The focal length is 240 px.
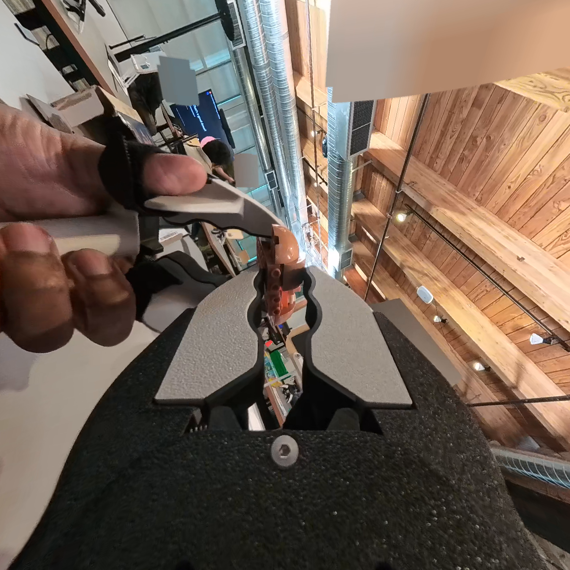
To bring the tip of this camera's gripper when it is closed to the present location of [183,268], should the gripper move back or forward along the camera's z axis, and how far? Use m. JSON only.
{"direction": "forward", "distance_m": 0.023}

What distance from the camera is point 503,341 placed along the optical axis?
3072mm

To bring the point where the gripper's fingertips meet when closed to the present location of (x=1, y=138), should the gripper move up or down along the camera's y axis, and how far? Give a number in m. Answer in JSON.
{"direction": "up", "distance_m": 0.052}

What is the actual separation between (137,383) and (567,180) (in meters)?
3.025

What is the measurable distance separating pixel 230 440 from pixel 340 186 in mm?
3834

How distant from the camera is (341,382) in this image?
68 mm

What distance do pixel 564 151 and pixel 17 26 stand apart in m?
2.992

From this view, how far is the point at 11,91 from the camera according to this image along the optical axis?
0.291m

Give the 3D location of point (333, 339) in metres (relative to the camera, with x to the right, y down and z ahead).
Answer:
(0.017, 0.019, 0.082)

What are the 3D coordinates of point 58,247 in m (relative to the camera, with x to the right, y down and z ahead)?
(-0.110, -0.018, 0.116)

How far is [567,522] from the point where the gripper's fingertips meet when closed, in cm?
463.4

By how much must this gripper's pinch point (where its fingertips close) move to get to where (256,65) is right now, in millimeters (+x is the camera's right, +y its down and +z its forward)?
(-520, -4064, 4291)

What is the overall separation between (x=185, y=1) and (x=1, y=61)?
6.536 meters

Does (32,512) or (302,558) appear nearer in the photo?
(302,558)

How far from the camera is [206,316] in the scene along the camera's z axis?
0.296 feet

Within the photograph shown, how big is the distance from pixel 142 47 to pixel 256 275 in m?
3.506

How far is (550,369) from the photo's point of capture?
2.772 meters

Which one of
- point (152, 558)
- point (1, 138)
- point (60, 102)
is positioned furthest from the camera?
point (60, 102)

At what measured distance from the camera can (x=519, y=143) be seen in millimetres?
2042

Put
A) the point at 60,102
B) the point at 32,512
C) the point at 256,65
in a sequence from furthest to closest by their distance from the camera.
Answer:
the point at 256,65 > the point at 60,102 > the point at 32,512

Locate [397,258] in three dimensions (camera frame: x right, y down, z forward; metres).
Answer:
(1.827, -0.437, 3.888)

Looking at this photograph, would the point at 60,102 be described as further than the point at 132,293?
Yes

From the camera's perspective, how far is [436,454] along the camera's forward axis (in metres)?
0.054

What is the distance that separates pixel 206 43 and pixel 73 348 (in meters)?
7.069

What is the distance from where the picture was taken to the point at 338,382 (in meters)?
0.068

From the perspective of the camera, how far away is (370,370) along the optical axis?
7.2 centimetres
